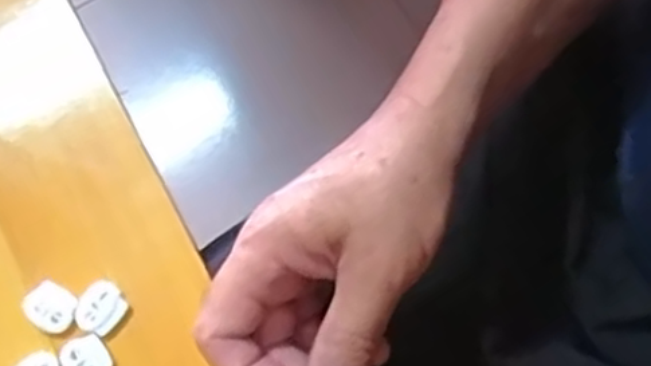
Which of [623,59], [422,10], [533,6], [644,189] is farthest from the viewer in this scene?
[422,10]

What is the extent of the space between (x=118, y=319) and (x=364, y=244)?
0.13 metres

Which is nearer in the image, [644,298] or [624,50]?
[644,298]

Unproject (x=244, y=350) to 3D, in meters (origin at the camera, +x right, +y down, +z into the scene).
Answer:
(-0.031, 0.066, 0.338)

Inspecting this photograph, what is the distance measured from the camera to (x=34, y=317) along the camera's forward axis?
1.272 feet

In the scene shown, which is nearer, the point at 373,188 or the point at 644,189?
the point at 373,188

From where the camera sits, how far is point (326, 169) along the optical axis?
342 millimetres

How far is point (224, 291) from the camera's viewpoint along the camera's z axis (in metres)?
0.34

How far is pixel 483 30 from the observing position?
0.35 metres

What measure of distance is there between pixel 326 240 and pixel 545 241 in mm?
211

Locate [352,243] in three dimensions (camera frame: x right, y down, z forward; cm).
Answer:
(1.0, 2.3, 32.8)

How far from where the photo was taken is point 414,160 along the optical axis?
1.101 ft

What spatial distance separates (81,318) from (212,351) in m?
0.08

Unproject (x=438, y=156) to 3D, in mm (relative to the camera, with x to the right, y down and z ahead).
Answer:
(45, -11, 340)

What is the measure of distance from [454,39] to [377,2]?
728 millimetres

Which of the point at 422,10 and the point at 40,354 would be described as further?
the point at 422,10

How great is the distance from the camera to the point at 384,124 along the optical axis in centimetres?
34.4

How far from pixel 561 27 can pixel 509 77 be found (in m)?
0.04

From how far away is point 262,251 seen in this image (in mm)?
335

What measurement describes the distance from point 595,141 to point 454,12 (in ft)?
0.55

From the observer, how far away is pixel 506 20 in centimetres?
35.7

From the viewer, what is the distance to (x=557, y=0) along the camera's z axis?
37.1 centimetres

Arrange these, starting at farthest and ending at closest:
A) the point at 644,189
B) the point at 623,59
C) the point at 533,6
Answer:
the point at 623,59
the point at 644,189
the point at 533,6
